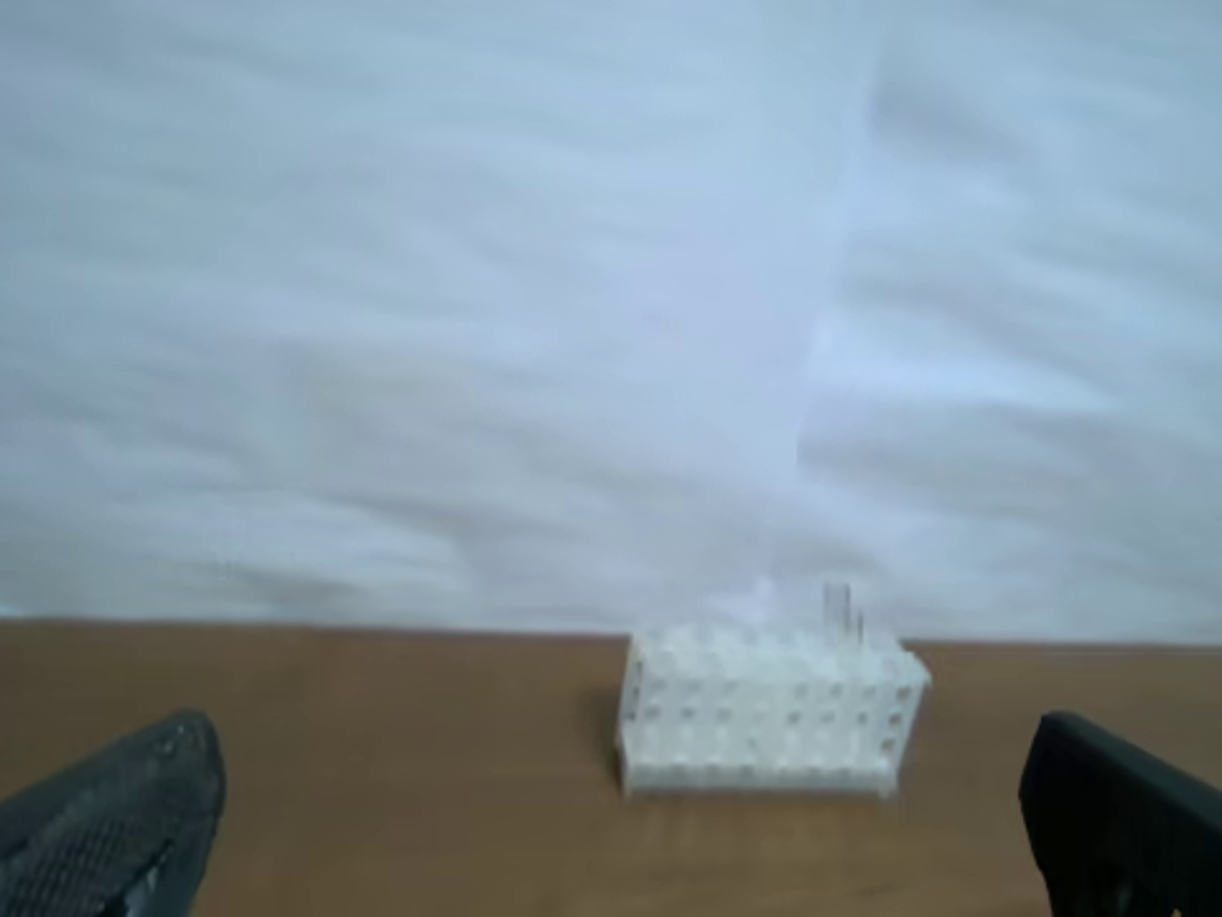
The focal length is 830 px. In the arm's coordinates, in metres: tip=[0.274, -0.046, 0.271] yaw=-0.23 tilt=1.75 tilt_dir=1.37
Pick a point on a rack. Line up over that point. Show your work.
Rack: at (770, 706)
Where the gripper would land: below the picture
Gap right in the picture ≈ 0.099 m
Gap up in the picture ≈ 0.361 m
Picture right, in the arm's axes = (cos(yaw), sin(yaw)) = (cos(-0.23), sin(-0.23)) = (0.974, -0.228)
Picture up, in the arm's axes = (-sin(yaw), cos(yaw)) = (0.228, 0.974)
Move = gap right × picture right + gap up × picture up = 0.099 × (0.974, -0.228) + 0.361 × (0.228, 0.974) = (0.179, 0.329) m
Target = tip + move = (0.274, -0.046) + (0.179, 0.329) = (0.453, 0.283) m
Distance to move = √(0.179² + 0.329²) = 0.375 m
Lined up already (within 0.02 m)? 0.375 ≥ 0.02, so no
